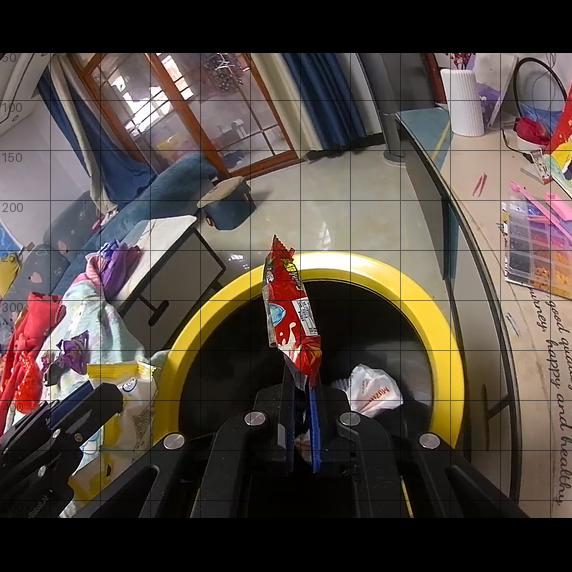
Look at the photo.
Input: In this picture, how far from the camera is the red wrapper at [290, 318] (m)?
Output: 0.125 m
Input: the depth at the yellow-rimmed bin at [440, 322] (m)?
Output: 0.153 m
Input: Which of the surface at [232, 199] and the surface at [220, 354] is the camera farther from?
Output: the surface at [232, 199]
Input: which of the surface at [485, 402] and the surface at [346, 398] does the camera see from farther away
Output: the surface at [485, 402]
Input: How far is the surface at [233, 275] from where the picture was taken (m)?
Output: 1.228 m
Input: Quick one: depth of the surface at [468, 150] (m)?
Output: 0.426 m
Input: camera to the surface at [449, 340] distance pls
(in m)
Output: 0.142 m
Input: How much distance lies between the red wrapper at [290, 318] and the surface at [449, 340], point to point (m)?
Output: 0.108 m
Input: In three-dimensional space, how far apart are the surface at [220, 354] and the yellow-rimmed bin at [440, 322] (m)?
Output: 0.227 m
